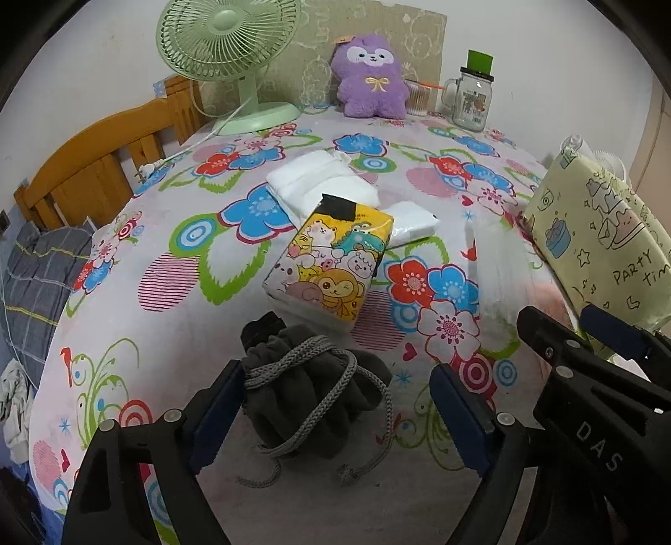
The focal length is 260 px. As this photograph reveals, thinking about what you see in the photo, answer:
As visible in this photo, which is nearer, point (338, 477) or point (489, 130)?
point (338, 477)

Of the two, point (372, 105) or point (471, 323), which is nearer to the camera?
point (471, 323)

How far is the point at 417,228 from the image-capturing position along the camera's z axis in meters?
0.173

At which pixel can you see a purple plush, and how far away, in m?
(371, 74), 0.338 m

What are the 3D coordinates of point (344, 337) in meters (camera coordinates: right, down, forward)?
(0.003, 0.024, 0.139)

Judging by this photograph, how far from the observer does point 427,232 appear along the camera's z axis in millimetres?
176

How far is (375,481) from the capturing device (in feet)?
0.308

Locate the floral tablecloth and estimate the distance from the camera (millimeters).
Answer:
[168, 302], 152 millimeters

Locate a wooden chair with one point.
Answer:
(92, 167)

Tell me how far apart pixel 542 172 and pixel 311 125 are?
1.387 feet

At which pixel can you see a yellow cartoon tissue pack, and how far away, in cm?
(331, 272), 13.0 cm

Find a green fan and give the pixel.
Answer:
(226, 46)

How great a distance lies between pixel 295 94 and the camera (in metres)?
0.451

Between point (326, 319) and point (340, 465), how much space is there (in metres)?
0.071

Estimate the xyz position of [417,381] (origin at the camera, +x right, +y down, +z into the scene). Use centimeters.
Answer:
(4.1, 4.6, 12.4)

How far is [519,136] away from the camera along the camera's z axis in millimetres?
518

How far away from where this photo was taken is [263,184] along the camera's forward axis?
0.237 meters

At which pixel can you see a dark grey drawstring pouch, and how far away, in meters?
(310, 399), 0.088 meters

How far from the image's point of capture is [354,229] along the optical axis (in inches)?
5.56

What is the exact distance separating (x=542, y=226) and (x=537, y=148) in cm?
70.3

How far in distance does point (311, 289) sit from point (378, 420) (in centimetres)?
7.2

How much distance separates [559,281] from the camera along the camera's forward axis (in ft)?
0.546

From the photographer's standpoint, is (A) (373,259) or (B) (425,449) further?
(A) (373,259)
